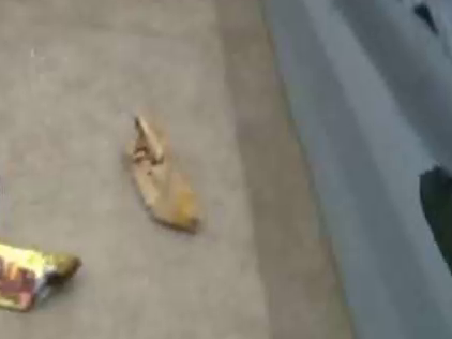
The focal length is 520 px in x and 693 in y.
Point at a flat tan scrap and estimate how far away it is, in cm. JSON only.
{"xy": [160, 181], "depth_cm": 80.4}
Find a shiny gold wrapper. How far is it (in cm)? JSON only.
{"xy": [19, 277], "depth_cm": 68.5}
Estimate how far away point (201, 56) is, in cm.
120.1
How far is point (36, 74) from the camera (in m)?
1.065
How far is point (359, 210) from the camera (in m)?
0.684
